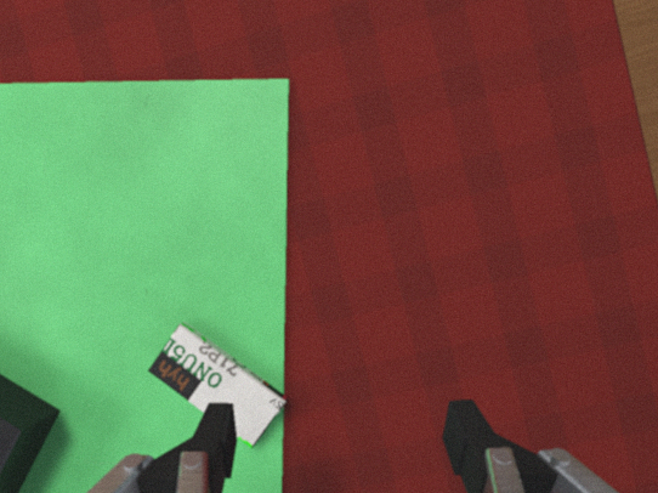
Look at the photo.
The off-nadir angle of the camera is 4 degrees.
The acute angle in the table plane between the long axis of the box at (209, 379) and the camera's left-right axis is 36 degrees.
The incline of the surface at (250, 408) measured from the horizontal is 0 degrees.
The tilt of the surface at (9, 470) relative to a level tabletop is 90 degrees.
